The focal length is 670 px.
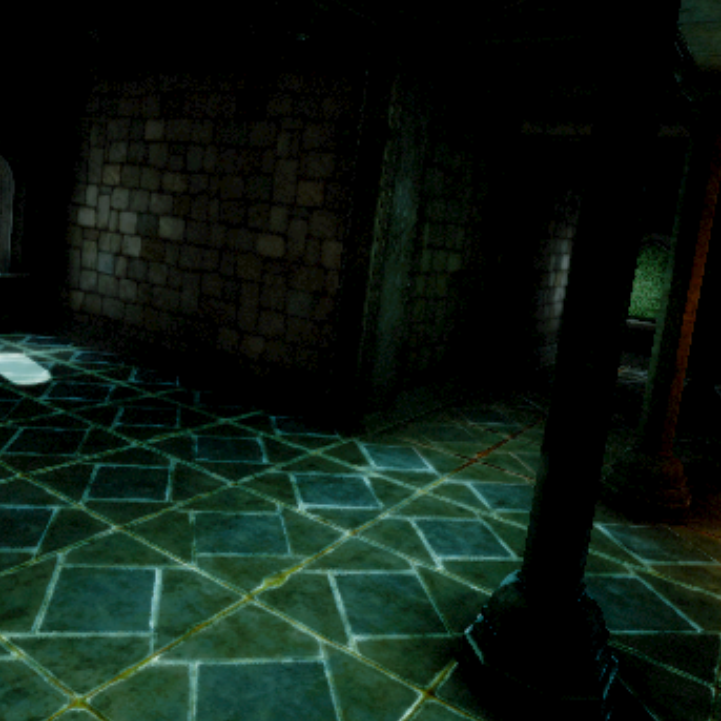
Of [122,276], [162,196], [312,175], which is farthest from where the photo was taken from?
[122,276]

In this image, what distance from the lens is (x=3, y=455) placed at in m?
5.92

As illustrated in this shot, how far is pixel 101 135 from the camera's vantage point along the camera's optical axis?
33.5ft

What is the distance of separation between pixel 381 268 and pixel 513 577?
446cm

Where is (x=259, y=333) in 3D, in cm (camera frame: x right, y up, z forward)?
(-139, 40, 893)

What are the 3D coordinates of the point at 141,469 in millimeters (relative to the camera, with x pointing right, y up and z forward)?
(-1992, -957, 6050)

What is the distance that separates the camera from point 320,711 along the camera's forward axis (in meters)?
3.53

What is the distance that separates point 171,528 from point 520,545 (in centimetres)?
276

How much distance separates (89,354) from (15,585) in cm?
623

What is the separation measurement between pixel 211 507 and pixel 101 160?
709 centimetres

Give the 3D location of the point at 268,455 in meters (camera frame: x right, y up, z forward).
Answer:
(-0.96, -0.92, 6.85)

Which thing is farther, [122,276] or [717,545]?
[122,276]

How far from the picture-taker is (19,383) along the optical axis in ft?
26.2

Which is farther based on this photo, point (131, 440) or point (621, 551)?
point (131, 440)

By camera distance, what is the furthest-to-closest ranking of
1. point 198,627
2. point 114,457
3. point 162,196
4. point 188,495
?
1. point 162,196
2. point 114,457
3. point 188,495
4. point 198,627

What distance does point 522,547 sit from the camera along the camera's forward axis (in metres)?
5.66

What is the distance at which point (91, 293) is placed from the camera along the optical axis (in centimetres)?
1070

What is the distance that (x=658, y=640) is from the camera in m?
4.65

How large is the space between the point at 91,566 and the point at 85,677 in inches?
42.0

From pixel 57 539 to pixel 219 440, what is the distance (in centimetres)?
248

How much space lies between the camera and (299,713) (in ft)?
11.5

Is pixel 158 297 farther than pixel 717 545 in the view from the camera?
Yes

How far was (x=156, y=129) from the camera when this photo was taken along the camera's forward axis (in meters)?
9.53
